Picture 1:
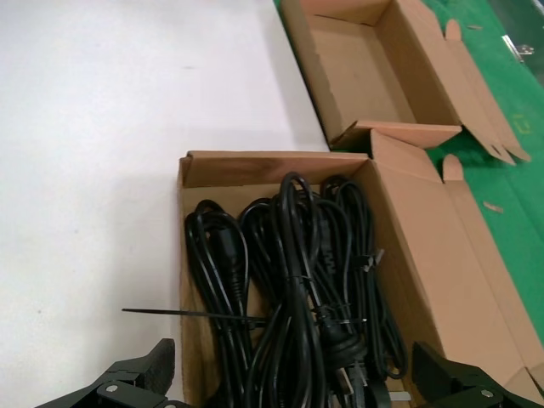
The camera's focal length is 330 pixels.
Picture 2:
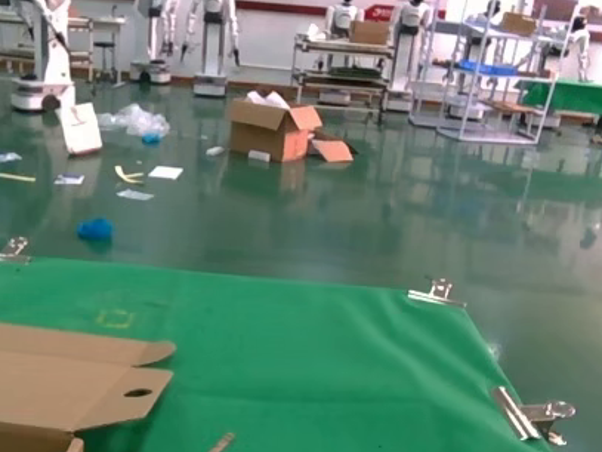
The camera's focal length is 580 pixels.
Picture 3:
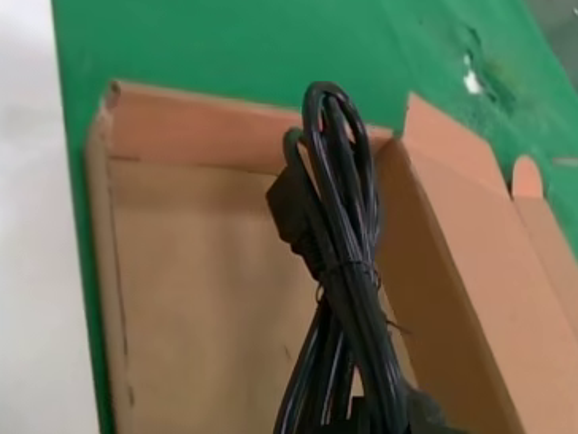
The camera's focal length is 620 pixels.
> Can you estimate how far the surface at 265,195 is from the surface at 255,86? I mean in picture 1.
Around 0.142 meters
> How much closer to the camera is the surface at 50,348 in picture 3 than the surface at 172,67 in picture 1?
0.090 meters
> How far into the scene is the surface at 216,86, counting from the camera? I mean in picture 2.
Around 6.795 meters
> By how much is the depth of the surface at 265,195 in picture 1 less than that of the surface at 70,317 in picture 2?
0.317 meters
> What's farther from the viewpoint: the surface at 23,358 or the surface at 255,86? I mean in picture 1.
The surface at 255,86
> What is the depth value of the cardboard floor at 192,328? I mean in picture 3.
Around 0.303 meters
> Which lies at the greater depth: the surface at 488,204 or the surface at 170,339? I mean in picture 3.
The surface at 488,204
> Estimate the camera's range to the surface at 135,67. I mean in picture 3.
Around 0.372 meters
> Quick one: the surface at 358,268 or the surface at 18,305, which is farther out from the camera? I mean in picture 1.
The surface at 358,268
